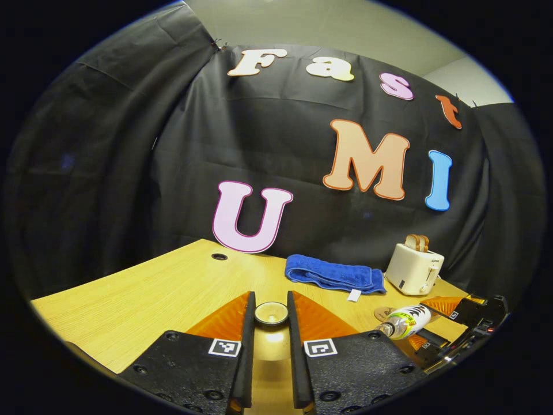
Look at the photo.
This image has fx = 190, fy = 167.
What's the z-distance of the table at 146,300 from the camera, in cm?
I'd say 23.9cm.

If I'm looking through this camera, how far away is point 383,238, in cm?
It's roughly 63.3cm from the lens.

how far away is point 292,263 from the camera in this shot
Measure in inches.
The camera is 22.0in from point 292,263.

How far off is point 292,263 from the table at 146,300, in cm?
They're about 43.5cm apart.

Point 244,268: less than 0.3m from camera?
No

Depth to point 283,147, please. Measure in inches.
Close to 28.4in.

